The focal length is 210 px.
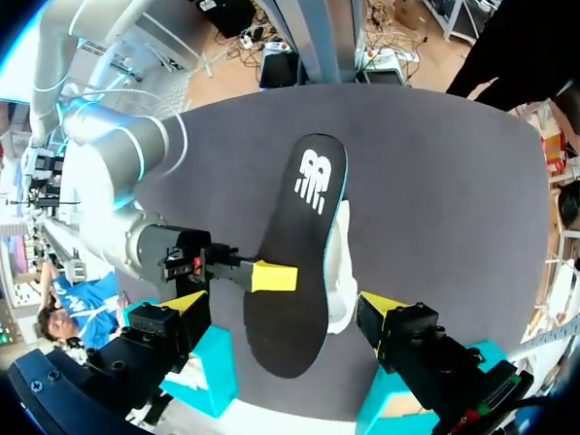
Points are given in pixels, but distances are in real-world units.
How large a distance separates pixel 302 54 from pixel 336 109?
48.1 cm

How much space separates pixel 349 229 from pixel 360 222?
28 mm

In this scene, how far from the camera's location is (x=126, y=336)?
49mm

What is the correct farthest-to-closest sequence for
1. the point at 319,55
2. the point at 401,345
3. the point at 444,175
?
the point at 319,55, the point at 444,175, the point at 401,345

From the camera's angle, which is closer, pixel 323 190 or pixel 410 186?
pixel 323 190

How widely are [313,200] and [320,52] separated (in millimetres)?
703

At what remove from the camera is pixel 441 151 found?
0.349 meters

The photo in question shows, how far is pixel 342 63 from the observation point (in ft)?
2.081

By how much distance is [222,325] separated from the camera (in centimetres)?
49.6

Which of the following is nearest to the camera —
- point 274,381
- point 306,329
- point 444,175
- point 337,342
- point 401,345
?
point 401,345

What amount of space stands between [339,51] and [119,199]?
2.620 feet

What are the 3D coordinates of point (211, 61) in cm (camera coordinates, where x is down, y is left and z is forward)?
(-146.8, 72.6, 141.5)

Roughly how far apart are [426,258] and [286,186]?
14.19 inches

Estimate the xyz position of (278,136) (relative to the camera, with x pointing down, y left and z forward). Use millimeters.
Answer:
(-187, 26, 449)

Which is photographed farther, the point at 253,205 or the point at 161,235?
the point at 253,205

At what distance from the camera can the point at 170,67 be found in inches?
58.13

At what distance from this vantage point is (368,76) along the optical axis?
75.8 centimetres

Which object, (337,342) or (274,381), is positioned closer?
(337,342)

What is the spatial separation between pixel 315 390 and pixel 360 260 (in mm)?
406

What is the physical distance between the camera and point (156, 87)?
1.624m

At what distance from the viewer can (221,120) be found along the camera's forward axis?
49.1 centimetres

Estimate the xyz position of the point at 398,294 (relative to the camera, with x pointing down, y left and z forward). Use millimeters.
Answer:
(167, -237, 379)

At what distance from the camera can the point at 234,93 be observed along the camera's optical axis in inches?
52.97
